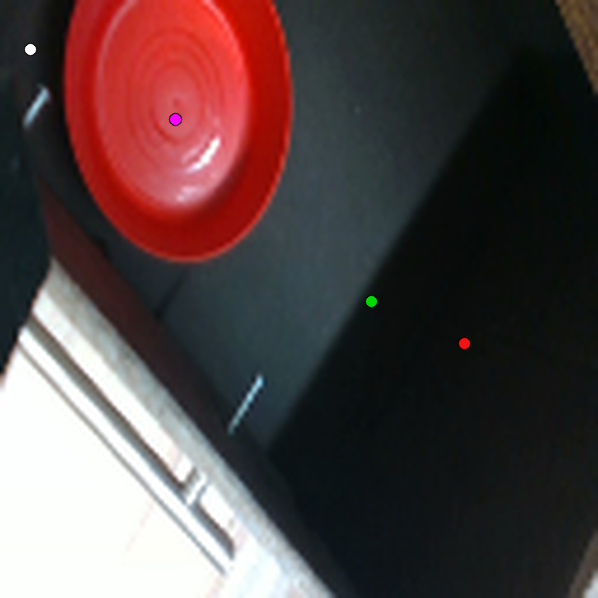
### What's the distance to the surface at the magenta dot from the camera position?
Roughly 33.8 cm

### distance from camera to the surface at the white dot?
Roughly 31.4 cm

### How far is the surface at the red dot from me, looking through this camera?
Roughly 38.0 cm

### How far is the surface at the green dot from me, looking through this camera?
Roughly 40.0 cm

